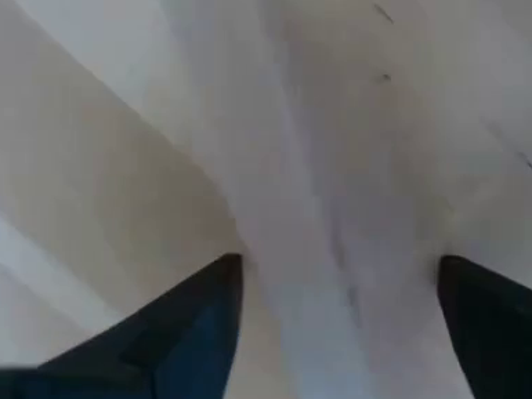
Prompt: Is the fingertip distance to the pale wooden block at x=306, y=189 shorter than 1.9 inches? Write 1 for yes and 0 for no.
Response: 1

